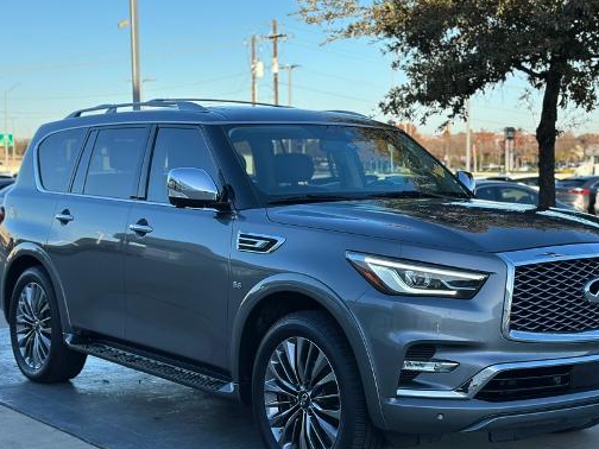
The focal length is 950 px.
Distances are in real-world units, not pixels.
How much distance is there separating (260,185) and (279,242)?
0.58 meters

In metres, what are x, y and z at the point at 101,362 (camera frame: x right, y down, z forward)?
(-1.65, 1.15, 7.95)

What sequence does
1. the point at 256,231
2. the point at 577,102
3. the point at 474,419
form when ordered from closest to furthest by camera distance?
1. the point at 474,419
2. the point at 256,231
3. the point at 577,102

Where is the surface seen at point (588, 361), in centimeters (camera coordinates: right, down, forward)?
(136, 65, 442)

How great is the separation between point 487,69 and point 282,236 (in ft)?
18.1

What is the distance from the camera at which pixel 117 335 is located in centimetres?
621

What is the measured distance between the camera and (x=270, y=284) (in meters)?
4.88

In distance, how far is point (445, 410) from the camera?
4.21 meters

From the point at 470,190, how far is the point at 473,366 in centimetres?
233

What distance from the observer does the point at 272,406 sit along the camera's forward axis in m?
4.99

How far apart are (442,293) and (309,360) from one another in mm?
851

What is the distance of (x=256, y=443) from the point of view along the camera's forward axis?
220 inches

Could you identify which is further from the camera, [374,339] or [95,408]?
[95,408]

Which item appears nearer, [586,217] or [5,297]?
[586,217]

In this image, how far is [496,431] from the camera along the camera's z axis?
4.35 meters

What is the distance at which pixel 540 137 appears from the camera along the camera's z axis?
35.0 feet

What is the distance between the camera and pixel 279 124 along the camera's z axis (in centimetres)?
580

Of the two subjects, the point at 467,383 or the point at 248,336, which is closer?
the point at 467,383

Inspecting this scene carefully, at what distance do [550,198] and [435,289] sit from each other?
6928mm

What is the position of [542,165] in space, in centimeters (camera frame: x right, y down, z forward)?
(277, -67, 1071)

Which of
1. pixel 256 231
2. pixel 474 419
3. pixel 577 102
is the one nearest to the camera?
pixel 474 419

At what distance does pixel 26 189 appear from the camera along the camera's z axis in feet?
24.4

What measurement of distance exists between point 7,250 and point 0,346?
1.58m
